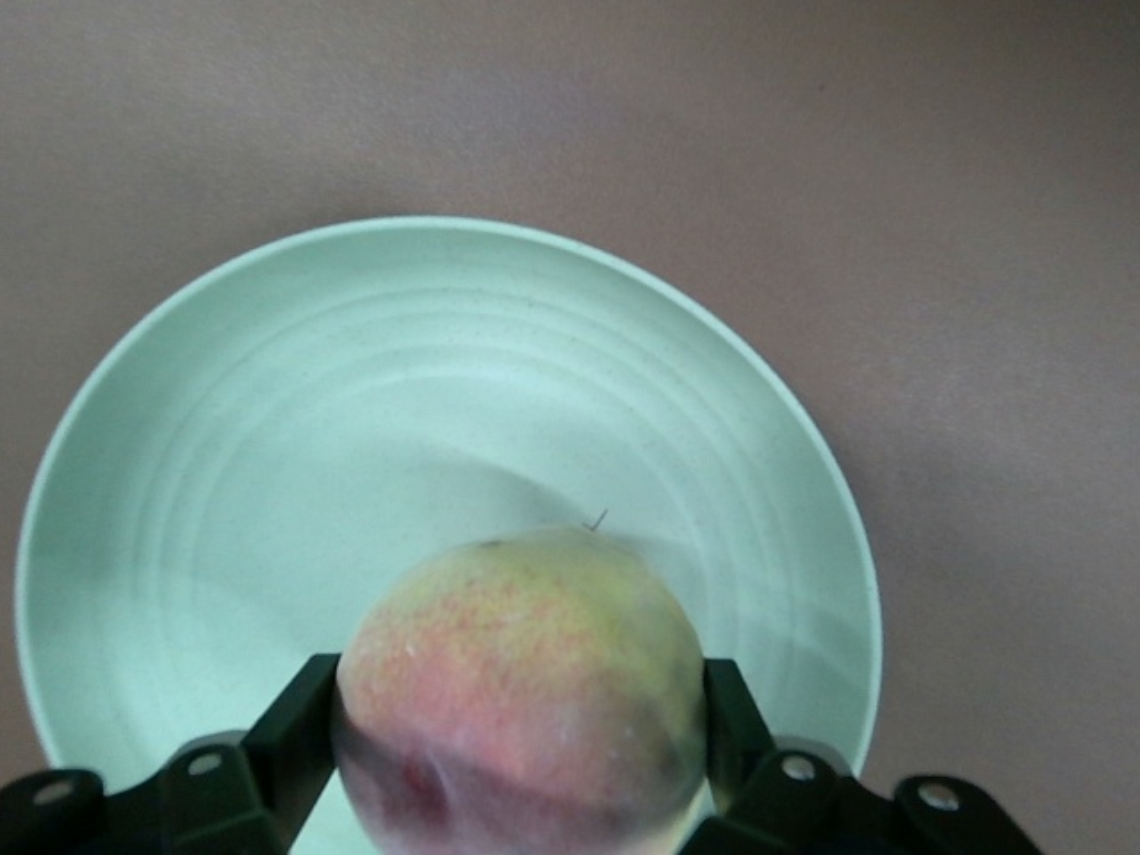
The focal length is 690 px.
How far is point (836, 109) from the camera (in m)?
0.176
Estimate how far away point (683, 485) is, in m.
0.187
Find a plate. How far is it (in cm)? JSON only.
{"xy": [369, 396], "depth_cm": 18.8}
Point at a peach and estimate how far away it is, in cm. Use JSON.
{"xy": [521, 711], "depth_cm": 11.2}
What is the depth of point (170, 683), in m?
0.201
